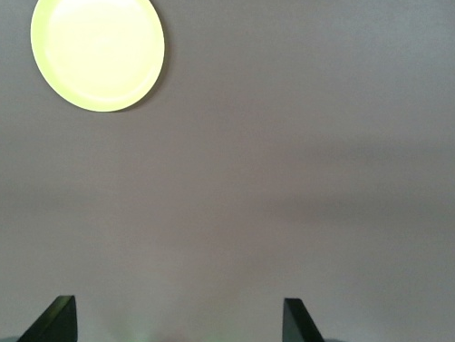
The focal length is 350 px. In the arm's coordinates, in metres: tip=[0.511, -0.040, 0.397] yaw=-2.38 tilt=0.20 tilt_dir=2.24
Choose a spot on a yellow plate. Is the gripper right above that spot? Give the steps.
Yellow plate: at (97, 28)
Spot straight below the gripper: (201, 138)
Gap right in the image ≈ -0.143 m
Gap up in the image ≈ 0.160 m
Image right, in the arm's axes = (cos(yaw), sin(yaw)) = (cos(-2.38), sin(-2.38)) = (-0.724, -0.690)
Image up, in the arm's axes = (-sin(yaw), cos(yaw)) = (0.690, -0.724)
Move = gap right × image right + gap up × image up = -0.143 × (-0.724, -0.690) + 0.160 × (0.690, -0.724) = (0.214, -0.017) m
New position = tip + move = (0.511, -0.040) + (0.214, -0.017) = (0.725, -0.057) m
Length of the move = √(0.214² + (-0.017)²) = 0.215 m
Lined up (within 0.02 m)? 0.215 ≥ 0.02, so no
